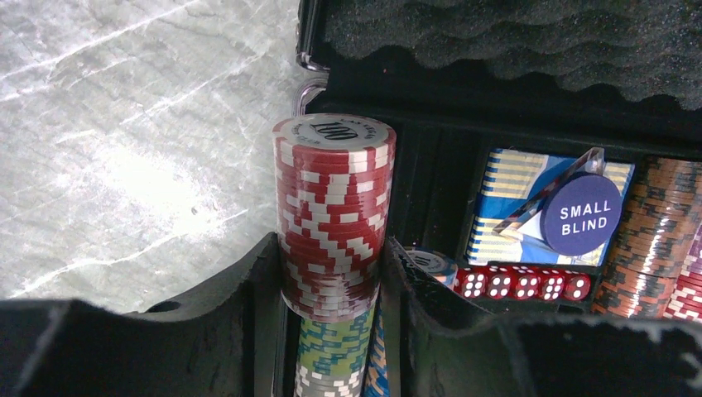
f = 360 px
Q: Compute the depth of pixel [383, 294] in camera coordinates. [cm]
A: About 12.6 cm.
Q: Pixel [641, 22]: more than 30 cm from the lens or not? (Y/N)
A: N
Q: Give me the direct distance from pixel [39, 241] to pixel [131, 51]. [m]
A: Around 0.116 m.
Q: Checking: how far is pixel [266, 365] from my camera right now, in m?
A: Maybe 0.104 m.
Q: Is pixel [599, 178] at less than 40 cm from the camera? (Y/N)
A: Y
